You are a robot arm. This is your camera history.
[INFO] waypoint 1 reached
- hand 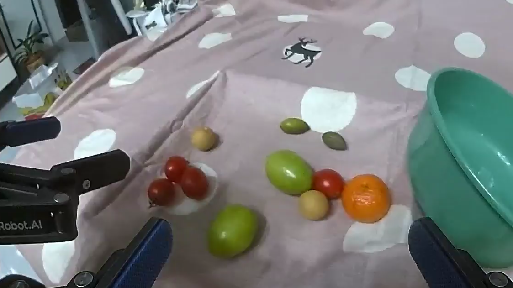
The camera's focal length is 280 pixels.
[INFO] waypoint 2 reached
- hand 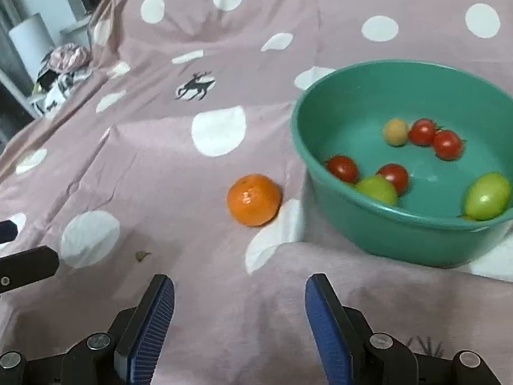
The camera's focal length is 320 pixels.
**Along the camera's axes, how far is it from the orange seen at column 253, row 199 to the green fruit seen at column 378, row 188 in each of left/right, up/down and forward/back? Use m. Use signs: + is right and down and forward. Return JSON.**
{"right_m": 0.090, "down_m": -0.008, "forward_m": -0.029}

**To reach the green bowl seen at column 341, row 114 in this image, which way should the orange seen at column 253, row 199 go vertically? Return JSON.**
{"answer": "up"}

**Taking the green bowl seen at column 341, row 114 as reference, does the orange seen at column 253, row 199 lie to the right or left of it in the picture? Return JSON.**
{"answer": "left"}

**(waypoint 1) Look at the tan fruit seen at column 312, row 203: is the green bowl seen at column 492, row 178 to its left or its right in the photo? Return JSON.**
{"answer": "right"}

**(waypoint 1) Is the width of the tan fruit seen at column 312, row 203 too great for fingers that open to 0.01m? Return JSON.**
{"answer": true}

